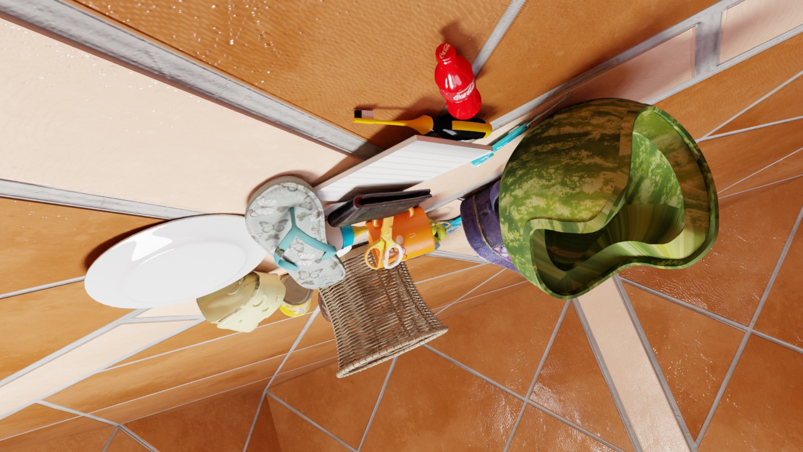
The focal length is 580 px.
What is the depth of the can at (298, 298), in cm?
111.9
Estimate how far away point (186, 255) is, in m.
0.771
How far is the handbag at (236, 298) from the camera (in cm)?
97.5
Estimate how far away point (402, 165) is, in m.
0.715
